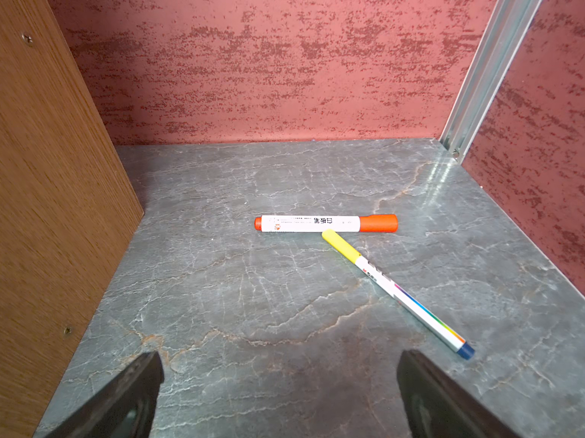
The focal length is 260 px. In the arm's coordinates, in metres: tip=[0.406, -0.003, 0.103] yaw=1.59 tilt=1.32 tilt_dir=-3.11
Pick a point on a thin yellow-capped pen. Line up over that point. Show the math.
Thin yellow-capped pen: pixel (389, 282)
Spot straight below the gripper: (284, 433)
Offset right in the image ≈ 0.091 m
Offset up in the image ≈ 0.092 m
Image right, in the arm's axes = (cos(yaw), sin(yaw)) = (cos(1.59), sin(1.59)) = (-0.019, 1.000)
Image up, in the arm's axes = (-sin(yaw), cos(yaw)) = (-1.000, -0.019)
Move = offset right × image right + offset up × image up = 0.091 × (-0.019, 1.000) + 0.092 × (-1.000, -0.019) = (-0.094, 0.089) m
New position = tip + move = (0.406, -0.003) + (-0.094, 0.089) = (0.312, 0.086) m
Distance to move = √((-0.094)² + 0.089²) = 0.129 m
Lined up already (within 0.02 m)? 0.129 ≥ 0.02, so no
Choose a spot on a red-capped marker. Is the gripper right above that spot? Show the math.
Red-capped marker: pixel (326, 224)
Spot straight below the gripper: (284, 433)
Offset right in the image ≈ 0.046 m
Offset up in the image ≈ 0.155 m
Image right, in the arm's axes = (cos(yaw), sin(yaw)) = (cos(1.59), sin(1.59)) = (-0.019, 1.000)
Image up, in the arm's axes = (-sin(yaw), cos(yaw)) = (-1.000, -0.019)
Move = offset right × image right + offset up × image up = 0.046 × (-0.019, 1.000) + 0.155 × (-1.000, -0.019) = (-0.156, 0.043) m
New position = tip + move = (0.406, -0.003) + (-0.156, 0.043) = (0.250, 0.040) m
Distance to move = √((-0.156)² + 0.043²) = 0.162 m
Lined up (within 0.02 m)? 0.162 ≥ 0.02, so no
